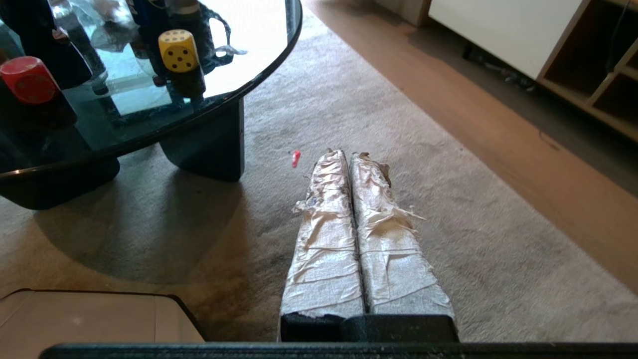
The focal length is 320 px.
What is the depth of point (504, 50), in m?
1.186
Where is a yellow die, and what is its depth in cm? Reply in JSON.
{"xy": [178, 50], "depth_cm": 49.6}
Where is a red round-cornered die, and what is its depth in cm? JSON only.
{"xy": [27, 78], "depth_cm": 43.5}
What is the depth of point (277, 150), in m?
1.018
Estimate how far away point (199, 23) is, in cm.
64.3
